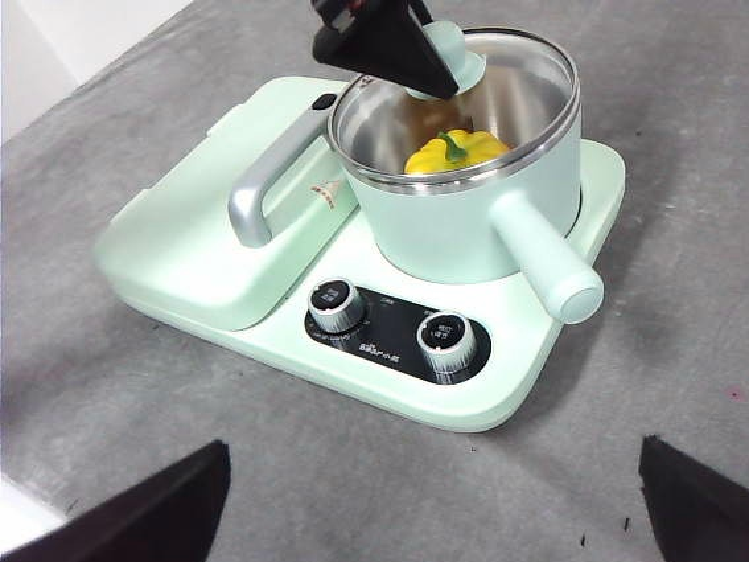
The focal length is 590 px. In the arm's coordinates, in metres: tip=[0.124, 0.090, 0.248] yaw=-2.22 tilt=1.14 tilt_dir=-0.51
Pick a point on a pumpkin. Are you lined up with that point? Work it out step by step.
Pumpkin: at (456, 151)
Where the gripper would land if lowered straight down: below the image
Offset right in the image ≈ -0.016 m
Offset up in the image ≈ 0.284 m
Image right, in the arm's axes = (cos(yaw), sin(yaw)) = (cos(-2.22), sin(-2.22)) = (-0.605, -0.797)
Image up, in the arm's axes = (-sin(yaw), cos(yaw)) = (0.797, -0.605)
Move = offset right × image right + offset up × image up = -0.016 × (-0.605, -0.797) + 0.284 × (0.797, -0.605) = (0.236, -0.159) m
Goal = tip + move = (0.124, 0.090) + (0.236, -0.159) = (0.360, -0.069) m
Length of the move = √(0.236² + (-0.159)²) = 0.285 m
Lined up (within 0.02 m)? 0.285 ≥ 0.02, so no
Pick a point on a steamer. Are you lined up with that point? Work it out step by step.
Steamer: at (463, 218)
Where the gripper would land if lowered straight down: below the image
Offset right in the image ≈ -0.014 m
Offset up in the image ≈ 0.217 m
Image right, in the arm's axes = (cos(yaw), sin(yaw)) = (cos(-2.22), sin(-2.22)) = (-0.605, -0.797)
Image up, in the arm's axes = (-sin(yaw), cos(yaw)) = (0.797, -0.605)
Move = offset right × image right + offset up × image up = -0.014 × (-0.605, -0.797) + 0.217 × (0.797, -0.605) = (0.181, -0.120) m
Goal = tip + move = (0.124, 0.090) + (0.181, -0.120) = (0.305, -0.030) m
Length of the move = √(0.181² + (-0.120)²) = 0.217 m
Lined up (within 0.02 m)? 0.217 ≥ 0.02, so no
